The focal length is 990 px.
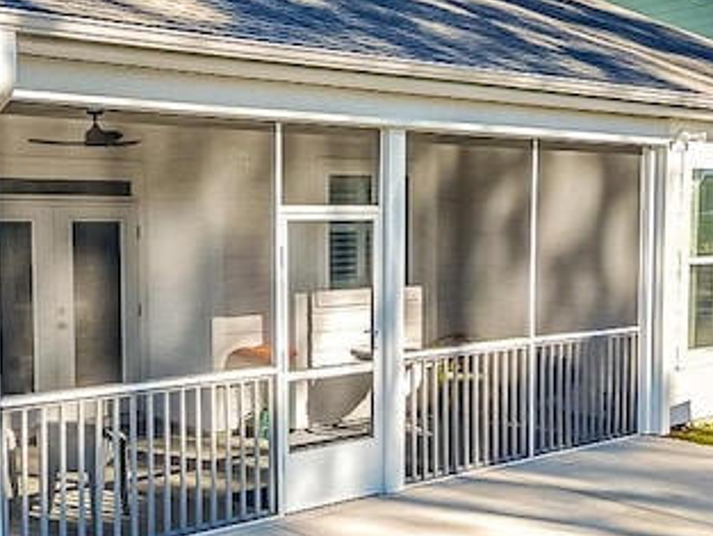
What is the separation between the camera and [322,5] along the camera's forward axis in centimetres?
683

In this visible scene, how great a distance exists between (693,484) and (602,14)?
249 inches

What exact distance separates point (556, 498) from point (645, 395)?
7.74ft

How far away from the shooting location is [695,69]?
391 inches

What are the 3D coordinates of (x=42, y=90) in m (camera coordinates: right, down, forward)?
(-1.48, -0.84, 4.56)

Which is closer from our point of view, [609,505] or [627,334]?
[609,505]

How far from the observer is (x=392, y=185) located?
21.2ft

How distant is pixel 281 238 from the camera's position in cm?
599

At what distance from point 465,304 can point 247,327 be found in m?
2.63

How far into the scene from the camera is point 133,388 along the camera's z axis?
5.31 metres

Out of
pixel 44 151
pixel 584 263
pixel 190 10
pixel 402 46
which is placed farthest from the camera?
pixel 584 263

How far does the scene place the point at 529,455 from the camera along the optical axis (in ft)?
25.3

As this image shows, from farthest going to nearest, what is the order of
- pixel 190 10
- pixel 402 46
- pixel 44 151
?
pixel 44 151
pixel 402 46
pixel 190 10

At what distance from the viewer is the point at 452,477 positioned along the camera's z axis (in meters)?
7.10

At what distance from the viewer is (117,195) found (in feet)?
28.7

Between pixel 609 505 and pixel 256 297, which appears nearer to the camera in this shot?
pixel 609 505

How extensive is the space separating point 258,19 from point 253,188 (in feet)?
10.4

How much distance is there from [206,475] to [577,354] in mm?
3094

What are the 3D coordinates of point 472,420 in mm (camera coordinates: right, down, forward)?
(850, 1143, 7580)

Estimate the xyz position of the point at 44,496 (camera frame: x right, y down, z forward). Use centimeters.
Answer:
(-160, 118, 493)

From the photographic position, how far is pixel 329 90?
597 cm

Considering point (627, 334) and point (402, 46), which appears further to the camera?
point (627, 334)

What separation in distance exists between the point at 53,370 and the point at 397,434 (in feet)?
11.6
